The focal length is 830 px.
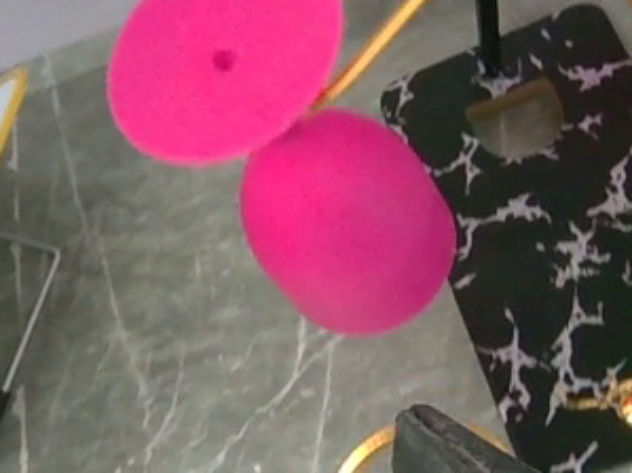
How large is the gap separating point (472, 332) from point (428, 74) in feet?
0.554

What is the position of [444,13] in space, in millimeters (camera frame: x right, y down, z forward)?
(82, -145, 576)

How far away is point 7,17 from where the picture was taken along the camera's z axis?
618mm

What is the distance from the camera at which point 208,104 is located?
245mm

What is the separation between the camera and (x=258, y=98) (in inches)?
9.45

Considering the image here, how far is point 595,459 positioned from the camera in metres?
0.430

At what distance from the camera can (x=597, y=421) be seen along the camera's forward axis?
43.7 cm

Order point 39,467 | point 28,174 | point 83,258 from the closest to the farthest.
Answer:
1. point 39,467
2. point 83,258
3. point 28,174

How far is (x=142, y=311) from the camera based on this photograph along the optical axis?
1.796 feet

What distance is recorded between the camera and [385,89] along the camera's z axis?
54.5 centimetres

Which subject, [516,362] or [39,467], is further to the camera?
[39,467]

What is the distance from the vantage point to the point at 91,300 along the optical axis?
22.08 inches

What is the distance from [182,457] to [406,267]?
236 millimetres

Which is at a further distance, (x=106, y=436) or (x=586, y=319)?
(x=106, y=436)

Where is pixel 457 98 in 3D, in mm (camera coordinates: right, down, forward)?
(84, -82, 528)

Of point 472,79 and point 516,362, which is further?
point 472,79

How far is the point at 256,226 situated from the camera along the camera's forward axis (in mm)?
327

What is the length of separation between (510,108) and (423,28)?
96 mm

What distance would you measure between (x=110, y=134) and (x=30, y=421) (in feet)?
0.714

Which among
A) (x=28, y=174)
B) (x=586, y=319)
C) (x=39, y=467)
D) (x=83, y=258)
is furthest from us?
(x=28, y=174)

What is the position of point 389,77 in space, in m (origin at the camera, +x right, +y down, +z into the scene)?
(0.047, -0.103, 0.569)

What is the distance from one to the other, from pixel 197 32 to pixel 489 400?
297 millimetres

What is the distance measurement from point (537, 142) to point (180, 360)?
252 millimetres
